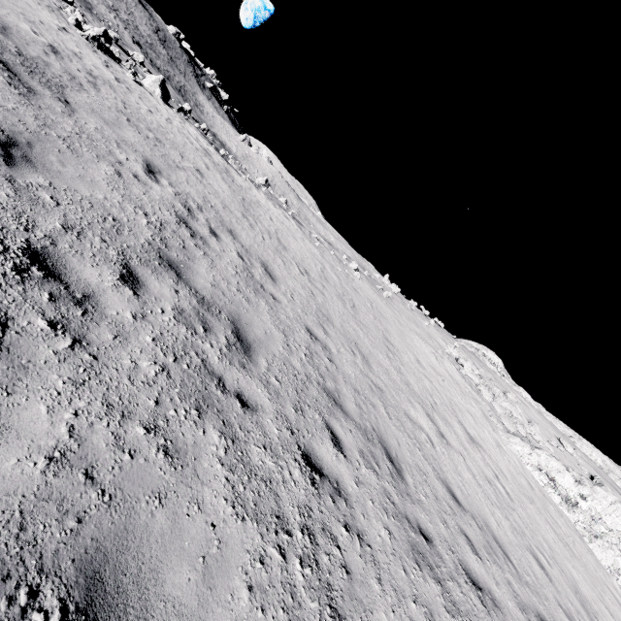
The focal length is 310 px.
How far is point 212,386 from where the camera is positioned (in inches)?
158

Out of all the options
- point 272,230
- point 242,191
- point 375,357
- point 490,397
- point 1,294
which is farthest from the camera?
point 490,397

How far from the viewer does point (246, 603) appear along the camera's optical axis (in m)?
2.51

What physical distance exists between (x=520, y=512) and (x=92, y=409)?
13.4 m

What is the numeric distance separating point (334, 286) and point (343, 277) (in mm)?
2708

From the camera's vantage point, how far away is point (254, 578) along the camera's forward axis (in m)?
2.70

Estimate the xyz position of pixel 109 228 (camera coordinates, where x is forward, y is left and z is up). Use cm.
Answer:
(471, 306, 125)

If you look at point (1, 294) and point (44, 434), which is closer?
point (44, 434)

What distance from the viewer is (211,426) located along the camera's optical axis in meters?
3.54

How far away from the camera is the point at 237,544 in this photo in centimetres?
279

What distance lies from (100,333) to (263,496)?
247 cm

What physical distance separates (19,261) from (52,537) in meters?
2.59

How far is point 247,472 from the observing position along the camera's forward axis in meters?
3.49

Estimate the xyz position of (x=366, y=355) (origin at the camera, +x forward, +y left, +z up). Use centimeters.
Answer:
(1065, -191, -155)

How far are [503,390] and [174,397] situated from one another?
25276mm

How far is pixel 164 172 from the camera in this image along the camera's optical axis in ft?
28.4

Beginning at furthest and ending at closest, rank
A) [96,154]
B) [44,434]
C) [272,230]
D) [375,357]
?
[272,230]
[375,357]
[96,154]
[44,434]

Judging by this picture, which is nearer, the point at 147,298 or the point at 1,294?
the point at 1,294

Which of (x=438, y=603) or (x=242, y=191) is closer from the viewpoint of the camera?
(x=438, y=603)

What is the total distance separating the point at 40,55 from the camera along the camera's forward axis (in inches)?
311

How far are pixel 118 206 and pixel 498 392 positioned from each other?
874 inches

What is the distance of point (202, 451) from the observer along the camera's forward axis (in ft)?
10.5

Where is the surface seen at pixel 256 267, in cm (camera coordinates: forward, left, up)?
(878, 152, 122)
